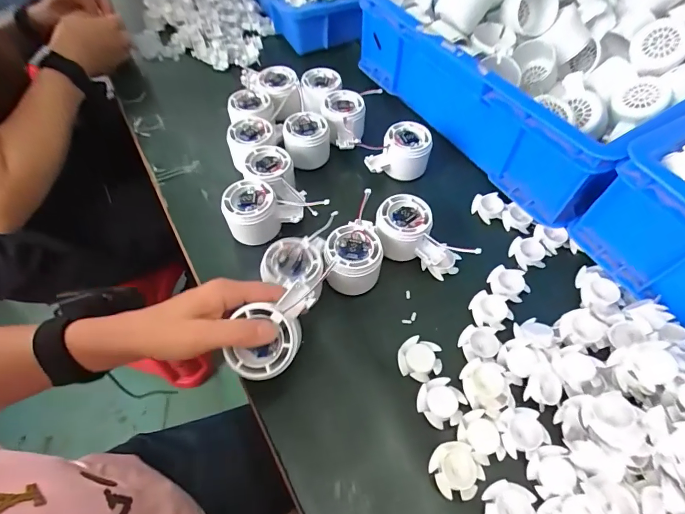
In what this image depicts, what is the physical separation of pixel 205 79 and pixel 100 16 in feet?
0.565

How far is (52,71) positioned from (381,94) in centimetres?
43.2

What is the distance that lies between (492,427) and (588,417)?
0.073 metres

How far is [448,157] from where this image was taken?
52.1 centimetres

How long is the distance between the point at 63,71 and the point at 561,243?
0.662m

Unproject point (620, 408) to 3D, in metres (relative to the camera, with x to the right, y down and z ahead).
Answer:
(0.221, 0.120, 0.312)

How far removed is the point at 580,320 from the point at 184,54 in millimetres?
671

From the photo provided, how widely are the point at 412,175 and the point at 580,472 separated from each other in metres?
0.347

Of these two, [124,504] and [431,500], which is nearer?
[124,504]

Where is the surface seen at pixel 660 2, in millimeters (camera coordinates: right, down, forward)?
(414, -331, 511)

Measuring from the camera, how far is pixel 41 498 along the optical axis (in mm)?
199

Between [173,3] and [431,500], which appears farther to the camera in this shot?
[173,3]

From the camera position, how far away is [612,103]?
0.479 meters

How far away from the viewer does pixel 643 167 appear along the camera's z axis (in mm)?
347

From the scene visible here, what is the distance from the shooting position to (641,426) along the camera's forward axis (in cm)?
30.3

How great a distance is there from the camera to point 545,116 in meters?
0.417

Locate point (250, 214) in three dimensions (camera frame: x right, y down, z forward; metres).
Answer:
(-0.096, -0.044, 0.406)

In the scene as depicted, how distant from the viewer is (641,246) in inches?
15.86

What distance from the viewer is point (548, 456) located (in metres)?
0.317

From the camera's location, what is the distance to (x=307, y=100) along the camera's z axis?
517 millimetres

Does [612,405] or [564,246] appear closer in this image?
[612,405]

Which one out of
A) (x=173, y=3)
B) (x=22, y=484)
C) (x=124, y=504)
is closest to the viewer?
(x=22, y=484)

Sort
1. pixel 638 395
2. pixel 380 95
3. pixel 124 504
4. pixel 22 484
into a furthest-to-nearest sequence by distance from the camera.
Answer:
pixel 380 95 > pixel 638 395 > pixel 124 504 > pixel 22 484
